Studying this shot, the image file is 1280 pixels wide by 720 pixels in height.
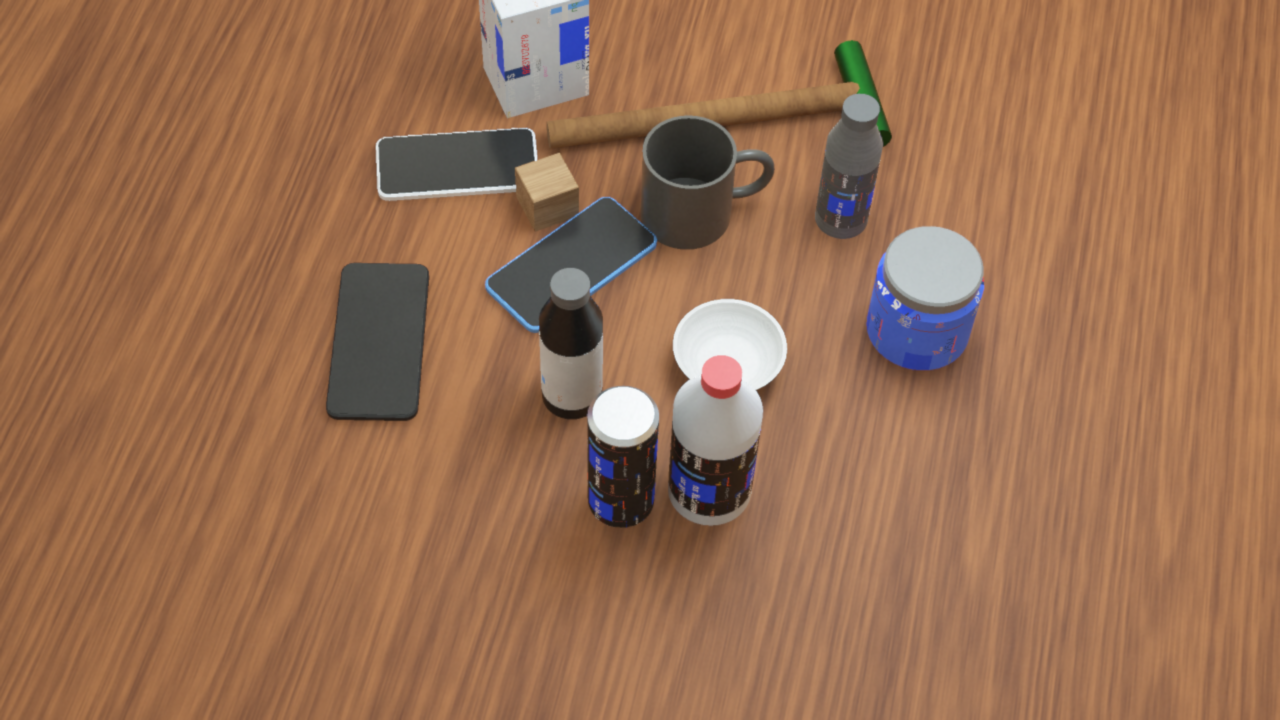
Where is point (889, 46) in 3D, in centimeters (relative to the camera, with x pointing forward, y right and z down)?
(177.1, 23.6, -29.6)

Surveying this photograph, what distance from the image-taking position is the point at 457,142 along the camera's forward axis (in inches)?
66.32

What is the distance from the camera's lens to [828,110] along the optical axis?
5.614ft

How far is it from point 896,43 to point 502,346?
501 mm

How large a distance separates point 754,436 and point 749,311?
0.654ft

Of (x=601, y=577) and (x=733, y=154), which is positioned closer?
(x=601, y=577)

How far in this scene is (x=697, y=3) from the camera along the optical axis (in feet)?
5.893

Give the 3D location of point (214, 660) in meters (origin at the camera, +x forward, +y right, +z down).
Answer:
(1.413, -0.321, 0.227)

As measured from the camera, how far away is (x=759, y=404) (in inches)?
55.22

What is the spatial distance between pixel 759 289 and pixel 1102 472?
1.067ft

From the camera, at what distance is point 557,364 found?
4.828 feet

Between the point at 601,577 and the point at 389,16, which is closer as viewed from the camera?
the point at 601,577

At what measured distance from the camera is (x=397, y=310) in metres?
1.583

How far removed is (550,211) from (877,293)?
297mm

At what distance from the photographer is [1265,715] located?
140.7 cm

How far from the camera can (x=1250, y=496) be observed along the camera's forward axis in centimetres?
151.1

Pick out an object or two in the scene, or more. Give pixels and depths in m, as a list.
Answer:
- phone [452,163]: 1.671 m

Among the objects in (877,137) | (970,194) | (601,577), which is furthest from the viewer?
(970,194)
